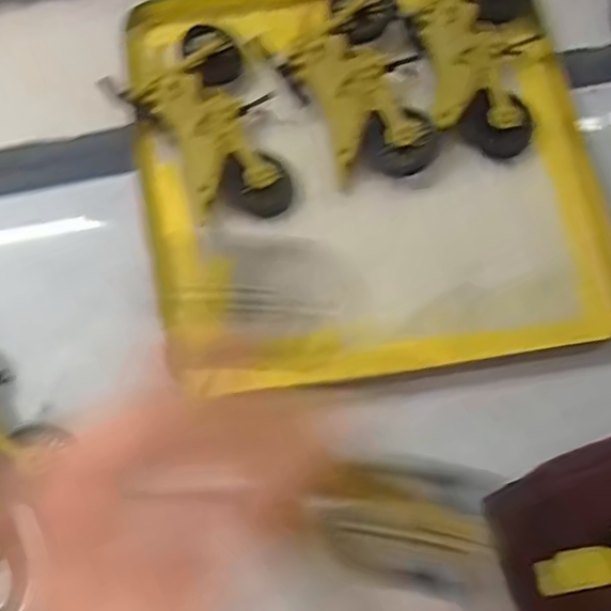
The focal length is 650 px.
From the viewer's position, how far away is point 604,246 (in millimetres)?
378

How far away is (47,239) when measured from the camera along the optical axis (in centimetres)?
35.0

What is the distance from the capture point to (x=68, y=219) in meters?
0.358

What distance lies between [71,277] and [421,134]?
0.665 ft

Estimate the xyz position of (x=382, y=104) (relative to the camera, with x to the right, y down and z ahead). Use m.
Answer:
(0.039, -0.106, 0.379)

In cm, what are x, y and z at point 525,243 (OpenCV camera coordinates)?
(11.5, -3.1, 37.4)

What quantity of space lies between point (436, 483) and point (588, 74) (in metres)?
0.345

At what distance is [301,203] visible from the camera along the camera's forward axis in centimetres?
36.7

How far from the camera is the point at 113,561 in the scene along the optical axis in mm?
148

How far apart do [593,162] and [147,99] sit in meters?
0.251

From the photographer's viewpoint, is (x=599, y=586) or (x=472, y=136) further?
(x=472, y=136)

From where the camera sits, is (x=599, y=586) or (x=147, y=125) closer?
(x=599, y=586)

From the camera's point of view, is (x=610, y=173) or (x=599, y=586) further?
(x=610, y=173)

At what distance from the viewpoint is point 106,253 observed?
35.6 centimetres

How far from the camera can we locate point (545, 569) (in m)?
0.305

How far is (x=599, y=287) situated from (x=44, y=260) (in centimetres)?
29.6

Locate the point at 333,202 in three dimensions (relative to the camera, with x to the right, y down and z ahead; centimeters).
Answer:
(1.3, -5.4, 36.9)

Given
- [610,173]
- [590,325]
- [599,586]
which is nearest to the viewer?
[599,586]

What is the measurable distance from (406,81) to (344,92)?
0.039 meters

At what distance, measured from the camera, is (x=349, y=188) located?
0.373 meters

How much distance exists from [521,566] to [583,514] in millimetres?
39

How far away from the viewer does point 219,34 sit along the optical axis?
0.392 metres

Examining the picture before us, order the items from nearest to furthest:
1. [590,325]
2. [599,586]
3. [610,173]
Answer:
[599,586]
[590,325]
[610,173]
